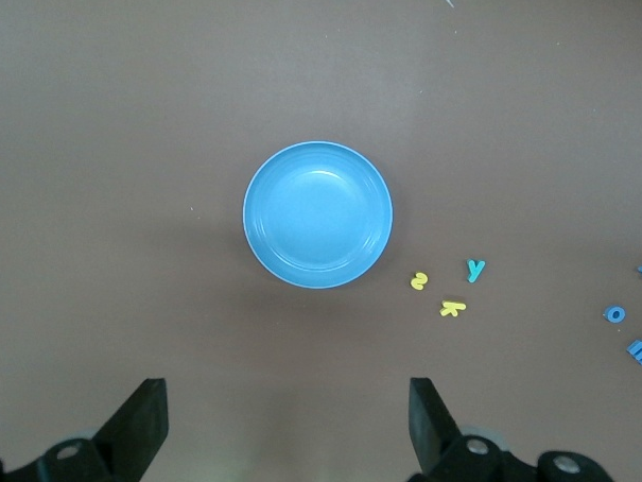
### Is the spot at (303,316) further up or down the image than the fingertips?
up

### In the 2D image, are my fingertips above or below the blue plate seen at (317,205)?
below

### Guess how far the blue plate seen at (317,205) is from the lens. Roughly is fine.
56 cm

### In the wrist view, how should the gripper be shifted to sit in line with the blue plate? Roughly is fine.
right by 1 cm and up by 6 cm

